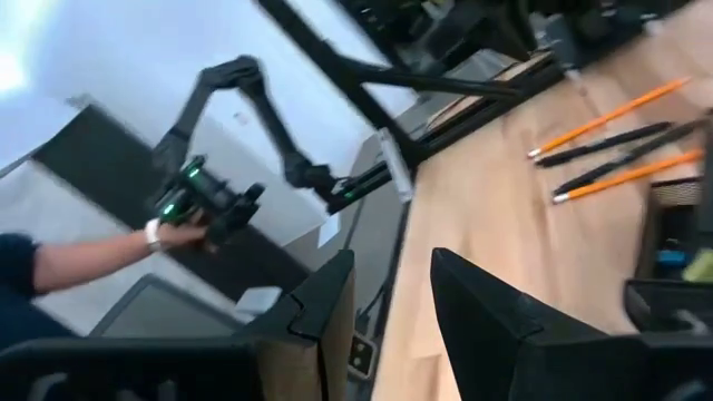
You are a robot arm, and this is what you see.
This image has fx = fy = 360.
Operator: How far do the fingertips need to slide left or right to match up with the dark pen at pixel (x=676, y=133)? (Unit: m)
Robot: 0.301 meters right
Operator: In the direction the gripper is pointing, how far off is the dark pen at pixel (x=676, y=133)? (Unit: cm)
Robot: 26.3 centimeters
